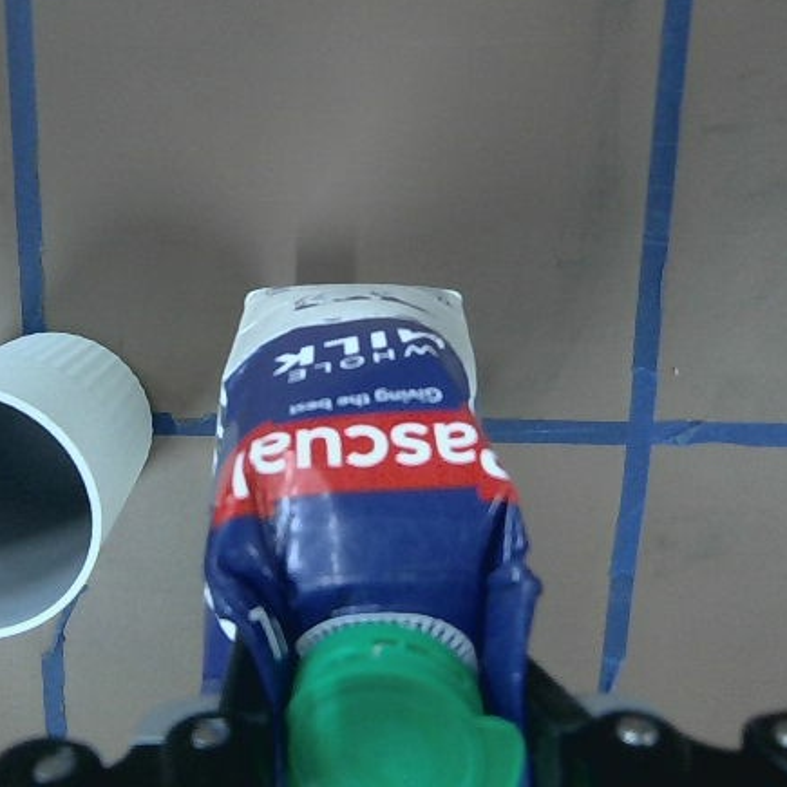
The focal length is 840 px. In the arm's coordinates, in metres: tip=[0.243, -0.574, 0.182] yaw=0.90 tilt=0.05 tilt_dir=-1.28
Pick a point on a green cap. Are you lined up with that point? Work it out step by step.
Green cap: at (384, 713)
Spot straight below the gripper: (367, 655)
Offset right in the picture ≈ 0.001 m
Offset up in the picture ≈ 0.010 m (as if seen from straight overhead; perspective puts the point's pixel below the landing spot)
Picture right, in the arm's axes = (cos(yaw), sin(yaw)) = (cos(0.90), sin(0.90)) = (0.622, 0.783)
Picture up, in the arm's axes = (-sin(yaw), cos(yaw)) = (-0.783, 0.622)
Move = offset right · picture right + offset up · picture up = 0.001 · (0.622, 0.783) + 0.010 · (-0.783, 0.622) = (-0.007, 0.007) m
Goal = tip + move = (0.243, -0.574) + (-0.007, 0.007) = (0.236, -0.567) m
Length of the move = √((-0.007)² + 0.007²) = 0.010 m
Lined up (within 0.02 m)? 0.010 < 0.02, so yes
